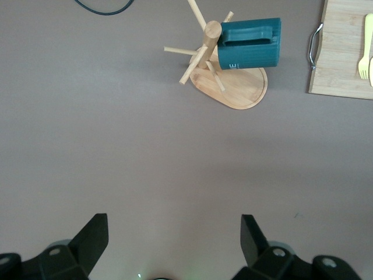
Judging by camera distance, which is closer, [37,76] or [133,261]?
[37,76]

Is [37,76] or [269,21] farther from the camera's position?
[37,76]

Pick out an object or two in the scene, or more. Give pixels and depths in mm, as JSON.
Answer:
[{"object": "cup", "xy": [250, 43], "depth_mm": 349}, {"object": "mug tree", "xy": [239, 90], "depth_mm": 607}]

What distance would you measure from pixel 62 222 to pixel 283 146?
0.692 meters

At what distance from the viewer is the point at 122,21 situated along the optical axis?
58.8 cm

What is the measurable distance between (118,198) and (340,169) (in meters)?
0.657

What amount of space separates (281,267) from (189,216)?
0.607 m

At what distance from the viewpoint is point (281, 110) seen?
2.051ft

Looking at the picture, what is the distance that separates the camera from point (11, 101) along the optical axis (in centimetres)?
62.2

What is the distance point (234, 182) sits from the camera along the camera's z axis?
659 millimetres

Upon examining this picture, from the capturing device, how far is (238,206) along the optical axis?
26.44 inches

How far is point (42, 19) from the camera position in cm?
58.8

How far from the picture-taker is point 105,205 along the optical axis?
67.1cm

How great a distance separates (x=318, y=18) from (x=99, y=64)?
1.942 ft

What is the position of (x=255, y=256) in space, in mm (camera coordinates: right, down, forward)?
(36, 61, 119)

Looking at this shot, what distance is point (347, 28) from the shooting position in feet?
1.885

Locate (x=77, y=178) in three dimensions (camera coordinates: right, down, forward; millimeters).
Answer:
(-325, 106, 658)

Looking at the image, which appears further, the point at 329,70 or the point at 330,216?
the point at 330,216
